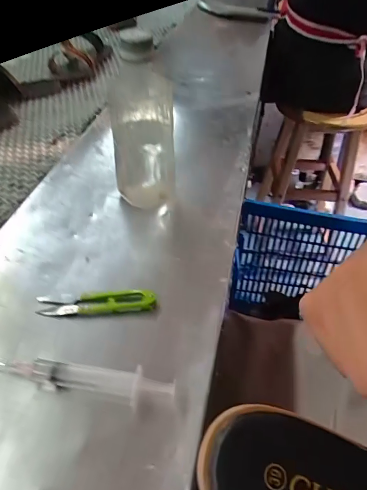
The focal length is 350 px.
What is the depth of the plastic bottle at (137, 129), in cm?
37.2
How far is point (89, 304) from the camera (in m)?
0.309
